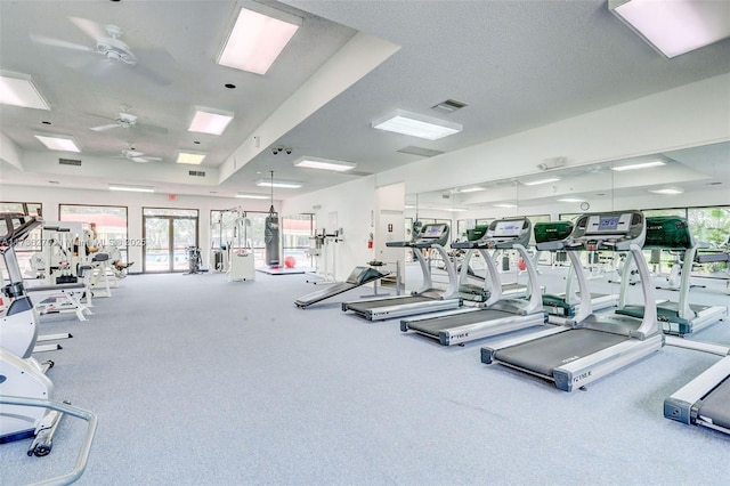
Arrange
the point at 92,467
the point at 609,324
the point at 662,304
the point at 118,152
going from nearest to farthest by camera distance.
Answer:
1. the point at 92,467
2. the point at 609,324
3. the point at 662,304
4. the point at 118,152

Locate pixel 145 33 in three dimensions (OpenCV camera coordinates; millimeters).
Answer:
(-2233, -2128, 3564)

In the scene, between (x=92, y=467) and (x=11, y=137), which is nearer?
(x=92, y=467)

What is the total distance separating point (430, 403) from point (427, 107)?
3.45 m

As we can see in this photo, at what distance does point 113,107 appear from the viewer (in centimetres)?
547

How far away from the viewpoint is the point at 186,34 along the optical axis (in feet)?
11.7

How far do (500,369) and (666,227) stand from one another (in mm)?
2896

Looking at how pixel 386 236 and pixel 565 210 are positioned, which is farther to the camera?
pixel 386 236

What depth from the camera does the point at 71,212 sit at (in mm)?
11117

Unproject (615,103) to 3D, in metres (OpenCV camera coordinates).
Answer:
(3.05, -1.70, 4.27)

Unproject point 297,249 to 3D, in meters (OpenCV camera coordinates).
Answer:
(-2.70, 0.25, 13.94)

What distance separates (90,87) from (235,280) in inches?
233

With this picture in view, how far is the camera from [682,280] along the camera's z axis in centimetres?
410

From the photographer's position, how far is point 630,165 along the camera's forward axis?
14.5ft

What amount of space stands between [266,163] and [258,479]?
6.52 m

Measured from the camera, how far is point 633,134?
4.19 meters

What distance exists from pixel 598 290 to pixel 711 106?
364 centimetres

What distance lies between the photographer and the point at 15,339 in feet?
8.23

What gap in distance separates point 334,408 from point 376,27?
9.45 feet

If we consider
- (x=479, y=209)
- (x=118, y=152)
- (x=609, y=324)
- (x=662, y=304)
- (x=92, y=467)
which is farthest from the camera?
(x=118, y=152)

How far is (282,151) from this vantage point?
21.0 feet

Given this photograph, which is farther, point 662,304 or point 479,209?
point 479,209

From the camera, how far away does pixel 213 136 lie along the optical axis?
23.2 ft
